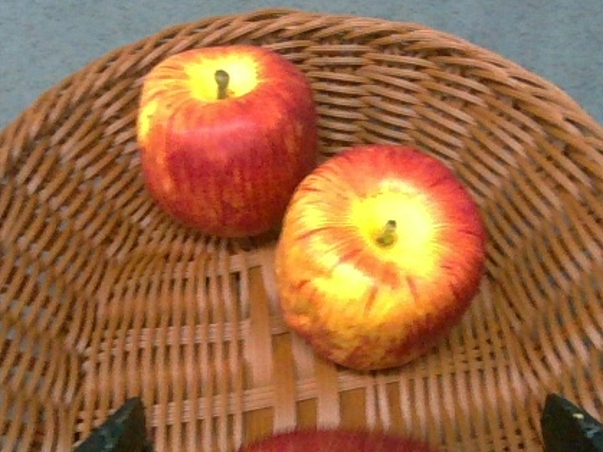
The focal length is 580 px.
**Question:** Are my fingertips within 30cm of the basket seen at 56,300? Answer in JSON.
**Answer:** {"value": true}

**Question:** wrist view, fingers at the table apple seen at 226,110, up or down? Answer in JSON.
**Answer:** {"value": "up"}

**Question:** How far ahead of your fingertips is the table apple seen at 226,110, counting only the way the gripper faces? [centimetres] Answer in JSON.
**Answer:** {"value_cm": 12.0}

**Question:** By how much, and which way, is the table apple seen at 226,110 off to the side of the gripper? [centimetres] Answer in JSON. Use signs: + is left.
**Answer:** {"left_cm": 2.9}

